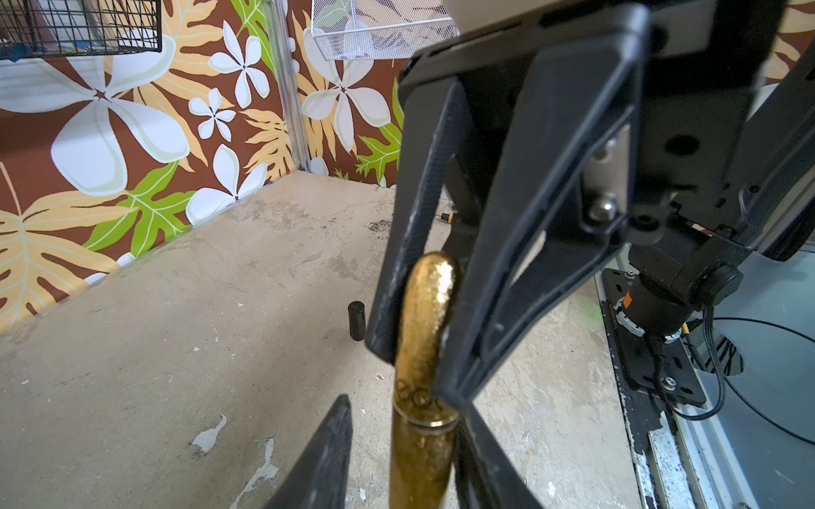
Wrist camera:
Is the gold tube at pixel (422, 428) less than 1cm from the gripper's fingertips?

No.

